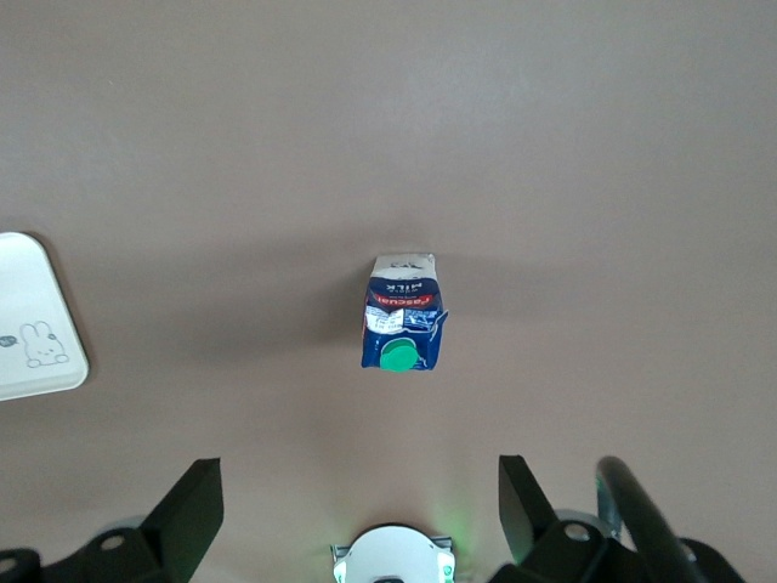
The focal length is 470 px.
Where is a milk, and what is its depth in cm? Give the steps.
Location: (403, 326)
Edges: (363, 310), (447, 314)
Size in the image = √((447 - 363)² + (314 - 310)²) = 84 px
Real size ≈ 7.6 cm
Distance = focal length × real size / size in the image = 470 × 7.6 / 84 = 42.5 cm
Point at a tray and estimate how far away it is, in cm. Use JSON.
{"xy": [30, 322], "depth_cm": 62.2}
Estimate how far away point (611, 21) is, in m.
0.520
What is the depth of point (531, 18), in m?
0.520
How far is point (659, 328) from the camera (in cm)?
62.2
